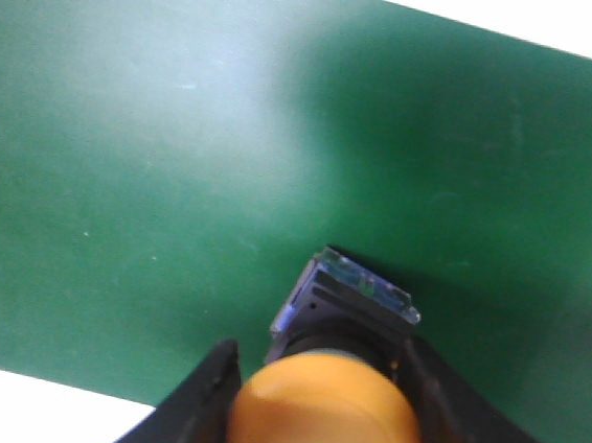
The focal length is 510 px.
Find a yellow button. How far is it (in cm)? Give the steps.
Pixel: (324, 430)
Opposite edges: (229, 427), (417, 427)
Size in pixels = 417 - 229 = 188 px
Physical size: about 3.4 cm
Distance = focal length * physical size / size in pixels = 510 * 3.4 / 188 = 9.2 cm
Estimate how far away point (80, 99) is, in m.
0.156
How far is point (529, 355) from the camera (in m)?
0.174
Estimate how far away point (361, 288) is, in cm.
13.6
